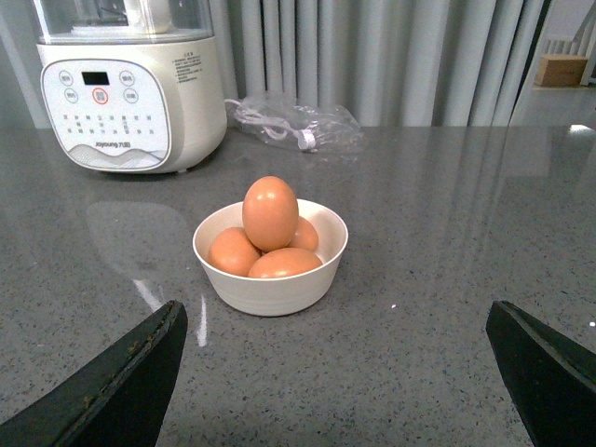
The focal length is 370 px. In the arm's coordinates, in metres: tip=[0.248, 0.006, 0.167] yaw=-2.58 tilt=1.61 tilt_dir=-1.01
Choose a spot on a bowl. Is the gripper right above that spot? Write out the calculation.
Bowl: pixel (265, 297)
Spot straight below the gripper: below the image
Error right in the image ≈ -0.035 m
Error up in the image ≈ 0.123 m
Image right, in the arm's axes = (cos(yaw), sin(yaw)) = (cos(-2.58), sin(-2.58)) = (-0.846, -0.533)
Image up, in the arm's axes = (-sin(yaw), cos(yaw)) = (0.533, -0.846)
Move = error right * image right + error up * image up = -0.035 * (-0.846, -0.533) + 0.123 * (0.533, -0.846) = (0.095, -0.085) m
Target = tip + move = (0.248, 0.006) + (0.095, -0.085) = (0.343, -0.079) m
Length of the move = sqrt(0.095^2 + (-0.085)^2) = 0.127 m
Lined up (within 0.02 m)? 0.127 >= 0.02, so no
